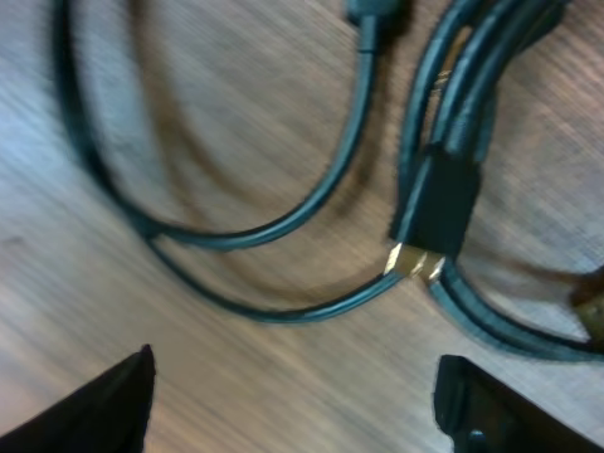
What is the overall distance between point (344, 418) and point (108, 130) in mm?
141

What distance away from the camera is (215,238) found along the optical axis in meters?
0.131

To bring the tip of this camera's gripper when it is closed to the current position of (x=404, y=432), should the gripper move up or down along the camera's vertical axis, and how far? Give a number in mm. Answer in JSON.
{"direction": "down", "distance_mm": 47}

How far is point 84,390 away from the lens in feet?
0.235

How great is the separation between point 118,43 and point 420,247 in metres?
0.111

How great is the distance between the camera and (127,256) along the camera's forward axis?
0.157 metres

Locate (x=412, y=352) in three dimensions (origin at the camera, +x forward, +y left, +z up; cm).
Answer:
(14.7, -4.0, -4.6)

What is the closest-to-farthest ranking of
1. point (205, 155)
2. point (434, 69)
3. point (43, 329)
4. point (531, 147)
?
point (434, 69) → point (531, 147) → point (205, 155) → point (43, 329)

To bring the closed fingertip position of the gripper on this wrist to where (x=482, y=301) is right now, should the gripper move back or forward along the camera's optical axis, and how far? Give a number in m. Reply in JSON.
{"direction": "forward", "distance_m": 0.018}

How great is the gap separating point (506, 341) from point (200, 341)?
112 mm

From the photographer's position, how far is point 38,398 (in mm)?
204

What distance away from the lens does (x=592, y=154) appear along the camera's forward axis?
4.36 inches

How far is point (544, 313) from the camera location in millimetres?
131

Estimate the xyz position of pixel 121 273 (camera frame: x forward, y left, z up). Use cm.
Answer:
(16.1, 7.2, -1.9)

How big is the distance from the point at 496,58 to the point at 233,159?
81 mm

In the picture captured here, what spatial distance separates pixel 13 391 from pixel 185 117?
0.588ft

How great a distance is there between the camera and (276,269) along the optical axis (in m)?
0.145

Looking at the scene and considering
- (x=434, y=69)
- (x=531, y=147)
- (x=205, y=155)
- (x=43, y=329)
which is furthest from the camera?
(x=43, y=329)

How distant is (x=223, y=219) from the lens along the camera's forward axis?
142 mm

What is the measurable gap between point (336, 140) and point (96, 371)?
0.154m

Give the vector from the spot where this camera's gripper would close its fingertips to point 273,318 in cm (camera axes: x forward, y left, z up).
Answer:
(5.4, 1.0, 0.1)

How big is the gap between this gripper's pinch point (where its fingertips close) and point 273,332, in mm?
63

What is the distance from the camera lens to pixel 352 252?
0.448 feet

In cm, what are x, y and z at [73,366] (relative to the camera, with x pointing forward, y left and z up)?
(18.9, 10.6, -6.5)

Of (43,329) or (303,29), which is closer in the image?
(303,29)

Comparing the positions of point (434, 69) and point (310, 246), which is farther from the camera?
point (310, 246)

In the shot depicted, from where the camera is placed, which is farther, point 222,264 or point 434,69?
point 222,264
